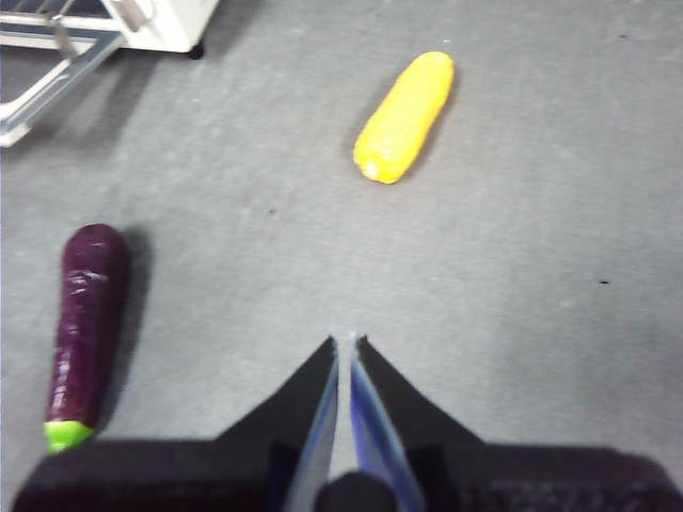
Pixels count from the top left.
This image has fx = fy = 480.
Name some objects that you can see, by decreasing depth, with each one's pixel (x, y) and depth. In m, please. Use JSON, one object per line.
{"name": "white toaster oven", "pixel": [84, 33], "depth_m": 0.434}
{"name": "yellow corn cob", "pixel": [392, 139], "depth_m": 0.352}
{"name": "purple eggplant", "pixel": [96, 259], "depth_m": 0.334}

